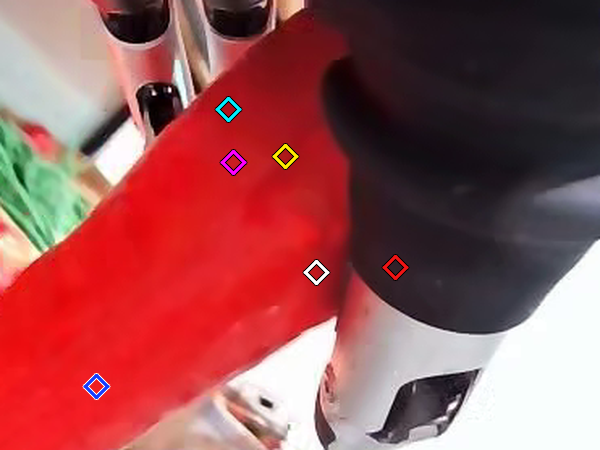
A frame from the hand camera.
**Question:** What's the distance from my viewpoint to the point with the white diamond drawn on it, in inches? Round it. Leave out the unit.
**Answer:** 4

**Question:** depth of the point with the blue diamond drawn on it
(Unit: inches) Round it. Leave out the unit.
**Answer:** 4

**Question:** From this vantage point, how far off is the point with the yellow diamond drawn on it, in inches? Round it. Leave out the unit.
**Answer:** 3

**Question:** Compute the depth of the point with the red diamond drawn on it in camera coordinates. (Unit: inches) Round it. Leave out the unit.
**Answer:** 3

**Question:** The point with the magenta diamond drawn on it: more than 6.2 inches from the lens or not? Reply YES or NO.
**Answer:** NO.

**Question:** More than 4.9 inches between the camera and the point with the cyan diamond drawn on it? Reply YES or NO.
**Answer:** NO.

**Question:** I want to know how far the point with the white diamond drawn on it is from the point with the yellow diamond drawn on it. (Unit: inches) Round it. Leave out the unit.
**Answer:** 1

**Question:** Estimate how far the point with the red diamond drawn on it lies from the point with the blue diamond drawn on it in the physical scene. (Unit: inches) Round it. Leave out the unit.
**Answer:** 3

